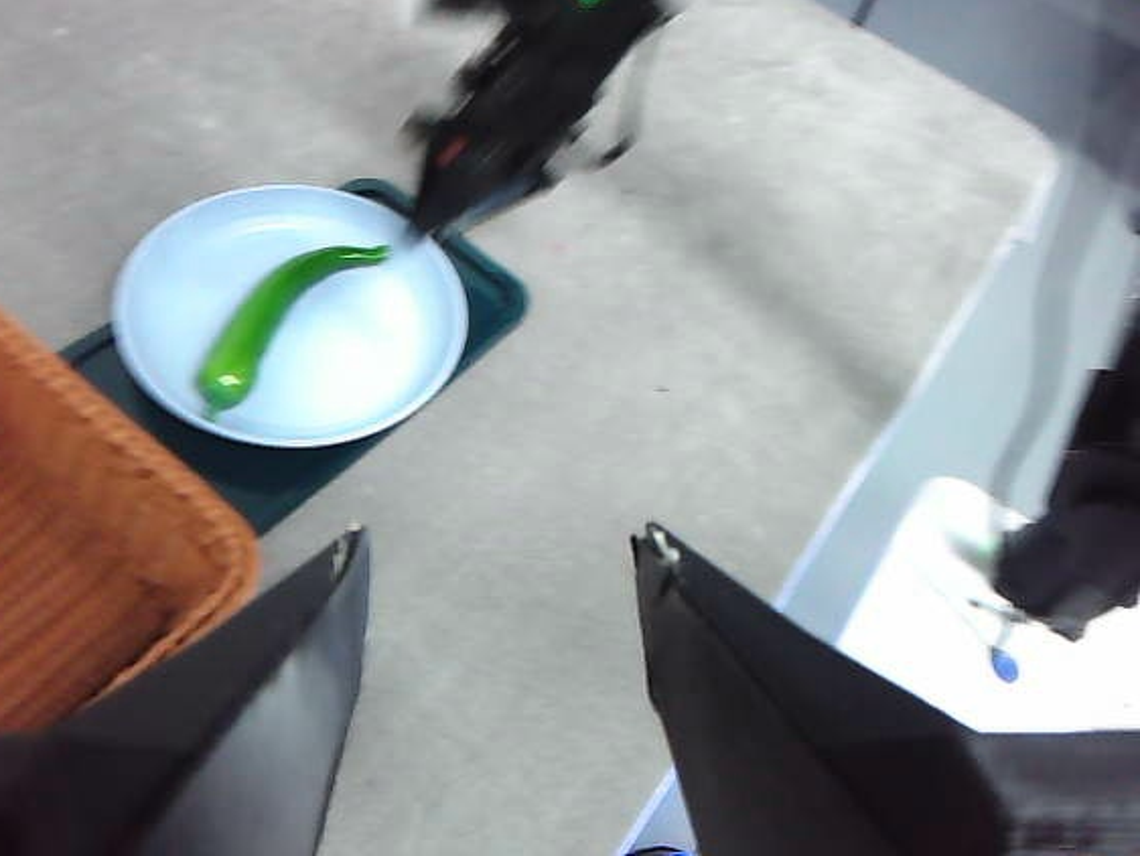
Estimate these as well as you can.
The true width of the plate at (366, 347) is 208 mm.
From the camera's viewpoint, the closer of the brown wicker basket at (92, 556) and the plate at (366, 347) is the brown wicker basket.
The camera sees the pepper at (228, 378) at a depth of 506 mm.
